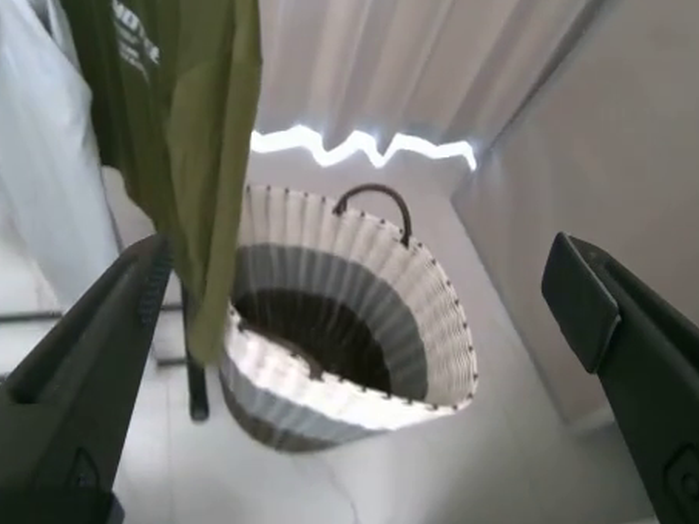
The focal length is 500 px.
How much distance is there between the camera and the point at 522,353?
4.575 feet

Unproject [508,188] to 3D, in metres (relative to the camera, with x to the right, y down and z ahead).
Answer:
(0.458, -0.213, 1.476)

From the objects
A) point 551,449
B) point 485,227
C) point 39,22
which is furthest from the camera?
point 485,227

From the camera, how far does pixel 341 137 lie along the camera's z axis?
1.644 meters

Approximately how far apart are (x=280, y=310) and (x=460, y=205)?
786 millimetres

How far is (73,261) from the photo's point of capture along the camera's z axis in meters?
0.639

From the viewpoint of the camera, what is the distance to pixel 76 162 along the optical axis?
45.8 centimetres

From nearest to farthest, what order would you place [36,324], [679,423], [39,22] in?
[679,423], [39,22], [36,324]

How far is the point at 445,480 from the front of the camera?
1.145 metres

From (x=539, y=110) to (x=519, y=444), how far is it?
0.883 m

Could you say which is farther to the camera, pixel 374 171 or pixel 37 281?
pixel 374 171

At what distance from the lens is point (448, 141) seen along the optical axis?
1801 millimetres

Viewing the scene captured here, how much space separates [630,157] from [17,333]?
1427mm

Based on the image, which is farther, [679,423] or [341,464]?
[341,464]

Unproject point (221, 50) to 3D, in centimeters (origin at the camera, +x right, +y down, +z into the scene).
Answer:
(-10.3, -16.9, 39.2)

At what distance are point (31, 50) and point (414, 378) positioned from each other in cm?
80.6

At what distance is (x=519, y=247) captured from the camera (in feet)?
4.708

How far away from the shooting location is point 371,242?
95.0 centimetres

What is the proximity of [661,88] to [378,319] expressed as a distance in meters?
0.788

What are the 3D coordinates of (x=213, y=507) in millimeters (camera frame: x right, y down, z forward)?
(-272, 492, 978)

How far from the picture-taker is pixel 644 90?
1140 millimetres

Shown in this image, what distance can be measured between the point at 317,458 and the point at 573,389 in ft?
2.201
